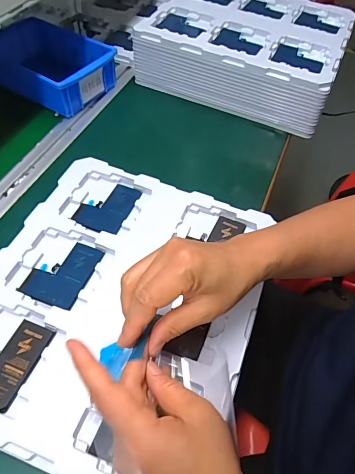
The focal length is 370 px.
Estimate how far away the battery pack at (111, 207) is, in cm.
45.9
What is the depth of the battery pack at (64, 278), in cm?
40.1
